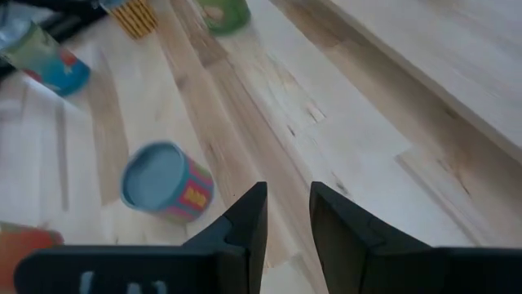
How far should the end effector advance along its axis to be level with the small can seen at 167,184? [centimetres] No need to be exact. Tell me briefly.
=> 11 centimeters or so.
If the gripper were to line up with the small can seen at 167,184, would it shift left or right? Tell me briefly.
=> Easy: left.
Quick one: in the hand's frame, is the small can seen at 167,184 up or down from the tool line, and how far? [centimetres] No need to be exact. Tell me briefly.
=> You'd move 5 centimeters down.
